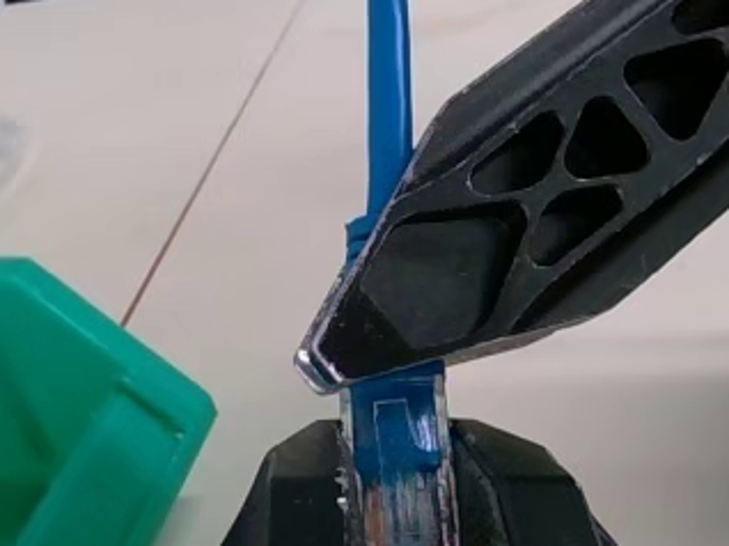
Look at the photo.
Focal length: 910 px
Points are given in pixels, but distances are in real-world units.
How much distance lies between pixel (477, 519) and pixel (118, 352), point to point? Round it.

Roughly 15 centimetres.

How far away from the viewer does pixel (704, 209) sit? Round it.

Roughly 10 centimetres.

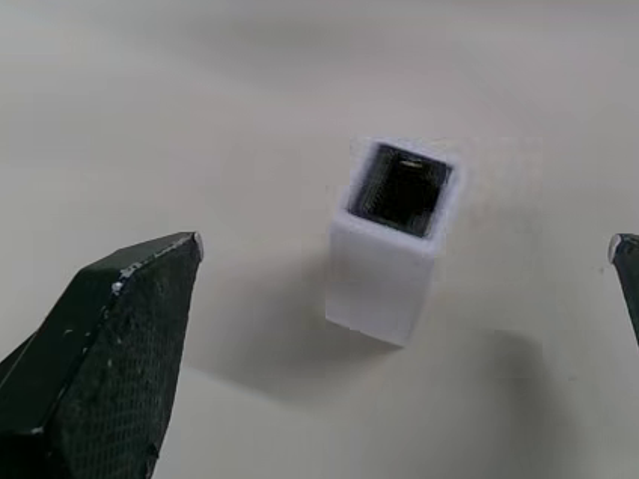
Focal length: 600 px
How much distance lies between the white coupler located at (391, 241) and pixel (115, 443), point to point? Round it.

Roughly 4 centimetres.

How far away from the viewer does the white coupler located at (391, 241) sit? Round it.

Roughly 9 centimetres.

